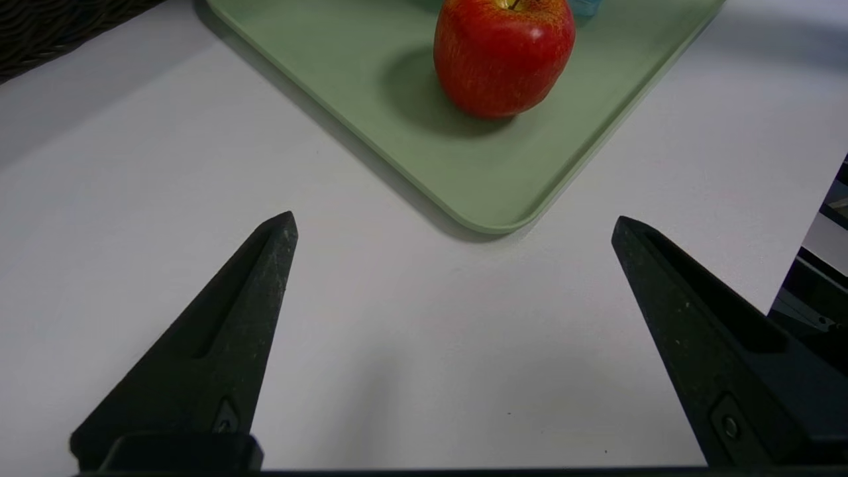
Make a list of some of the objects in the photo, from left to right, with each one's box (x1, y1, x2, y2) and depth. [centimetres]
green tray: [208, 0, 723, 234], 27.9 cm
red apple: [434, 0, 576, 119], 22.0 cm

